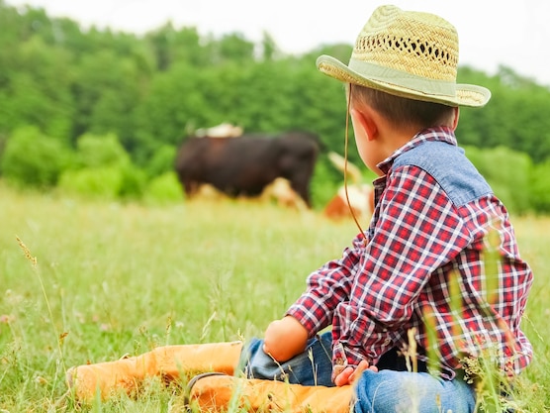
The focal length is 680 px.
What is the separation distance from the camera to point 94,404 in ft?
5.26

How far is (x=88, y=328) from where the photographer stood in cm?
286

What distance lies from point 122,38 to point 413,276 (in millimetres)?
45886

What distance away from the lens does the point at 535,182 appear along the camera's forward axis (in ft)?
132

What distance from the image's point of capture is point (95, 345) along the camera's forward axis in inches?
102

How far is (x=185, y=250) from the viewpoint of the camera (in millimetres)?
4996

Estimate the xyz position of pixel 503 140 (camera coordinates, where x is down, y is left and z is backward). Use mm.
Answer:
(-3911, -13456, -39726)

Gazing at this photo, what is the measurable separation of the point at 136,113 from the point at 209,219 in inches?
1237

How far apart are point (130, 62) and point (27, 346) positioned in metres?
37.9

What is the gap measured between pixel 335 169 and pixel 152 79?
39.5 ft

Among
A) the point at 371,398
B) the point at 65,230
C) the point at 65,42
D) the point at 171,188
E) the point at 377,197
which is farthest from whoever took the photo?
the point at 65,42

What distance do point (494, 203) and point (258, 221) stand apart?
595 centimetres

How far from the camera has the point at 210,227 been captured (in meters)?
6.81

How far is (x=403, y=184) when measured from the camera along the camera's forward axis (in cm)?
173

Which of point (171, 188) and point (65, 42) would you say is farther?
point (65, 42)

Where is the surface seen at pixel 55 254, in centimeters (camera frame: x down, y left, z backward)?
(29, 135, -418)

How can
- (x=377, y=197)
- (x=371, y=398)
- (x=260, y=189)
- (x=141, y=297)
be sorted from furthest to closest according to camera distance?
(x=260, y=189)
(x=141, y=297)
(x=377, y=197)
(x=371, y=398)

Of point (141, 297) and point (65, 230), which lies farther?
point (65, 230)

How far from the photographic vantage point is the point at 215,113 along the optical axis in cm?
3878

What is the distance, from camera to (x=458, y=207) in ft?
5.55

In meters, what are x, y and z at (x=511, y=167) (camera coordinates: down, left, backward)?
(-2.13, -13.07, -37.14)

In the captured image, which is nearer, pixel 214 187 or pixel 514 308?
pixel 514 308

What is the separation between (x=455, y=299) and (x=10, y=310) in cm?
208
